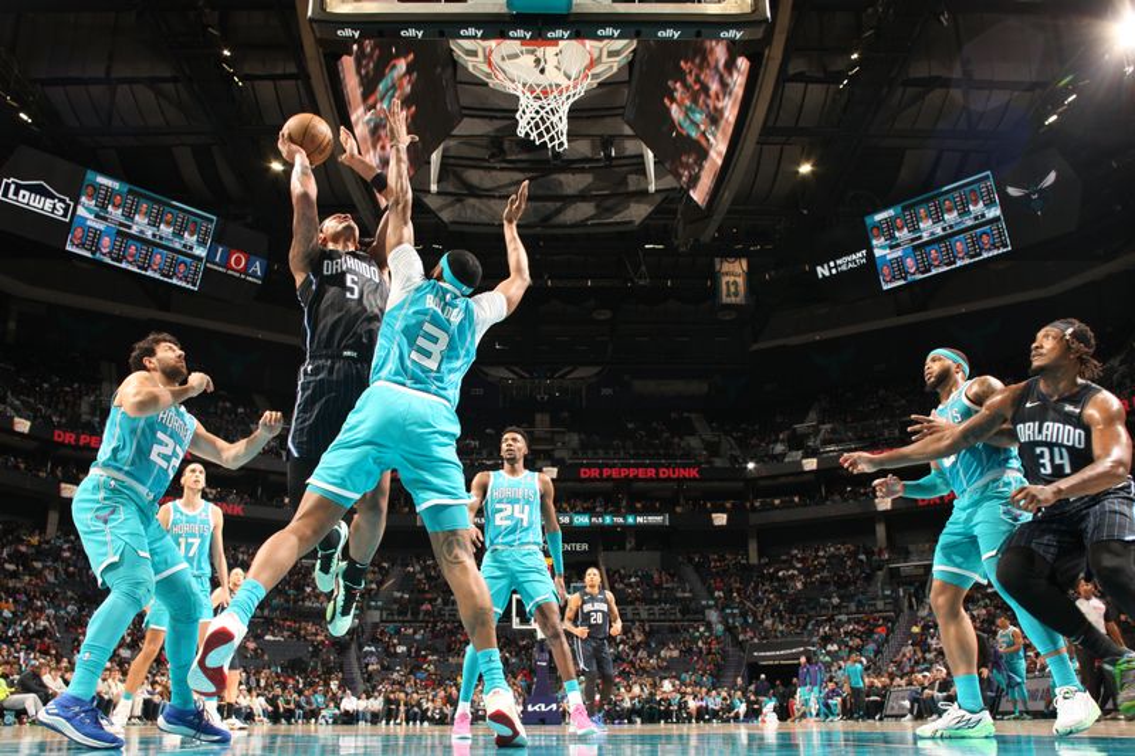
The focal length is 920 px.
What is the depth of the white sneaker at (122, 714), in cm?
839.8
